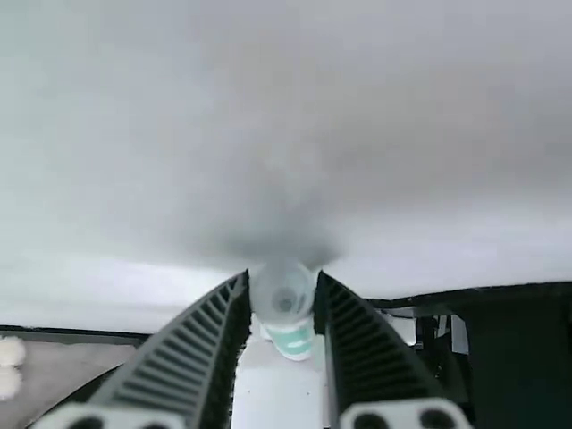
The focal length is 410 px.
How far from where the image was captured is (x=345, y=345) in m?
0.098

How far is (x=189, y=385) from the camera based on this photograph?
0.284 feet

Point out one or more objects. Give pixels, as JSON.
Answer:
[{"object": "marker", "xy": [291, 336]}]

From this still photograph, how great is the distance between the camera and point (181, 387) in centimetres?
8.6

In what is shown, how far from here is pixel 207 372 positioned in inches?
3.56

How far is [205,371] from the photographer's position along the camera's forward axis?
3.57 inches

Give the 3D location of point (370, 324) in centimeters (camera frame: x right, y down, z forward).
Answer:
(2.4, 2.9, 10.3)

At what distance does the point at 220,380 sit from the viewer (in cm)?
9.3

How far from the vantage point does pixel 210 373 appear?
9.0 centimetres

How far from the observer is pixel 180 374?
8.8cm

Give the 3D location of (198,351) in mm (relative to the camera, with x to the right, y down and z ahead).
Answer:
(-18, 33, 95)
